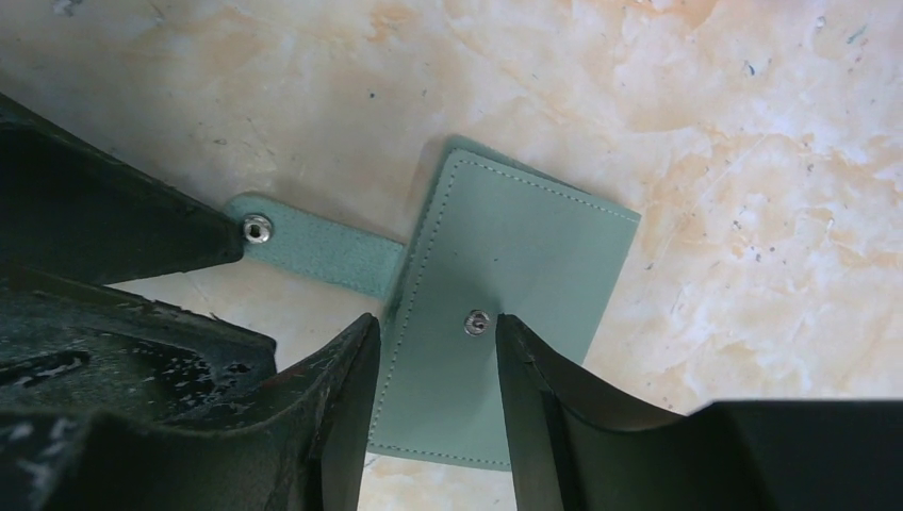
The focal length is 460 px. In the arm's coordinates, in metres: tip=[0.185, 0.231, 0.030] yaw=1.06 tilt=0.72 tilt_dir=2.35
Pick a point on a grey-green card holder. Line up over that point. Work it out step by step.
Grey-green card holder: at (522, 267)
Spot straight below the gripper: (431, 310)
Offset right in the image ≈ 0.033 m
Offset up in the image ≈ 0.014 m
Image right, in the arm's axes = (cos(yaw), sin(yaw)) = (cos(1.06), sin(1.06)) = (0.489, 0.872)
Image up, in the arm's axes = (-sin(yaw), cos(yaw)) = (-0.872, 0.489)
Move = offset right * image right + offset up * image up = 0.033 * (0.489, 0.872) + 0.014 * (-0.872, 0.489) = (0.004, 0.036) m
Goal = tip + move = (0.185, 0.231) + (0.004, 0.036) = (0.189, 0.267) m
Length of the move = sqrt(0.004^2 + 0.036^2) = 0.036 m
Lined up before moving (within 0.02 m)? 0.036 >= 0.02, so no
